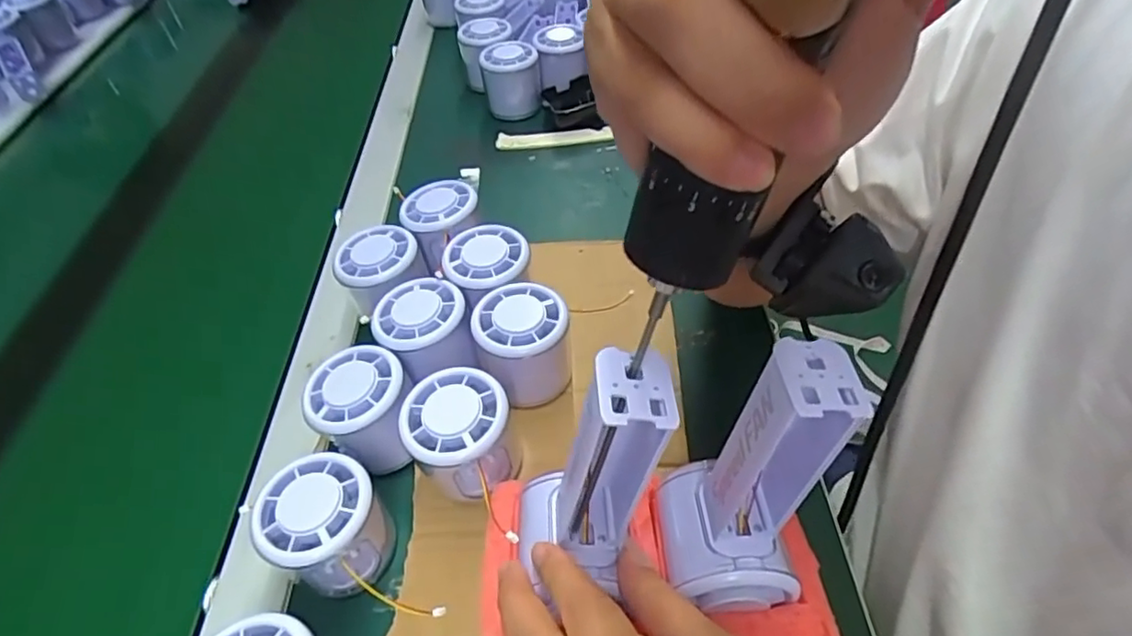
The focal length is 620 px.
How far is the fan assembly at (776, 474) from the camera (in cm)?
24.2
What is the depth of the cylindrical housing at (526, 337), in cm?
38.2
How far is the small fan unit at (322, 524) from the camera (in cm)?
31.9
